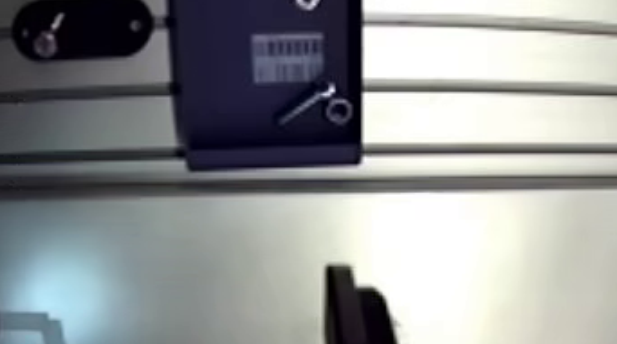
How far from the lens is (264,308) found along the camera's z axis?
55.7 cm

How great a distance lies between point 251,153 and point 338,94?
0.249 feet

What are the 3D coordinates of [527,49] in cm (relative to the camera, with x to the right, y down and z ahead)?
(16.8, -9.4, 50.6)

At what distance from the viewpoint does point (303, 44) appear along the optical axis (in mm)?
487

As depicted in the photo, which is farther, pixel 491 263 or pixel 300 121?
pixel 491 263

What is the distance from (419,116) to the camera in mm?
520

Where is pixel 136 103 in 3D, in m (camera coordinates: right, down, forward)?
(-0.127, -0.051, 0.500)

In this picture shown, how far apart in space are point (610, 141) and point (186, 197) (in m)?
0.347

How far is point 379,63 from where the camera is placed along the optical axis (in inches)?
19.79

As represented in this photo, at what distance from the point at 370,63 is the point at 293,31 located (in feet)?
0.206

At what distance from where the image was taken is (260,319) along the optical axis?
0.560 metres

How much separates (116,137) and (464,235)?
283 millimetres

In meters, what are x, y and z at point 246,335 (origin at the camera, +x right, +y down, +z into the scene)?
(-0.051, 0.137, 0.564)

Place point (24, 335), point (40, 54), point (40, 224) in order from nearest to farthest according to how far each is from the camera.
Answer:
point (40, 54), point (40, 224), point (24, 335)

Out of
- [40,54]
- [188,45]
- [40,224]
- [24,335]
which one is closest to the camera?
[40,54]

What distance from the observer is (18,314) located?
1.772 feet

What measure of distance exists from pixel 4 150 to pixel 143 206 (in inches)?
4.76

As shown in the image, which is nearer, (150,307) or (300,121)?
(300,121)

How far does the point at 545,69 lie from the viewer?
512mm

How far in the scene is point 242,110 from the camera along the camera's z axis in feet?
1.641

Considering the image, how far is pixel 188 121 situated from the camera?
49.6 centimetres

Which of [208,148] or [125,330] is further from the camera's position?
[125,330]

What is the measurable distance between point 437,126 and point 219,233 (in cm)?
18.6
